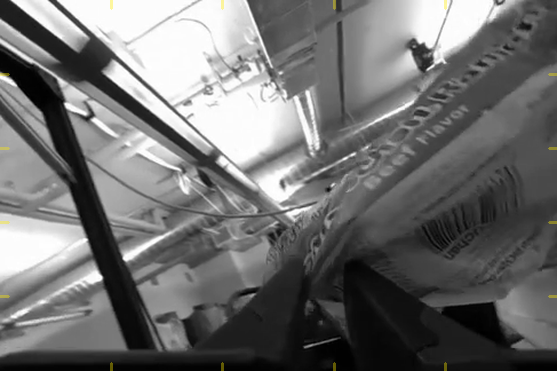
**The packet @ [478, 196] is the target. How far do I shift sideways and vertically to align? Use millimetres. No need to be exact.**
42 to the right and 23 up

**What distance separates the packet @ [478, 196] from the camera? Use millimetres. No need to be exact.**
103

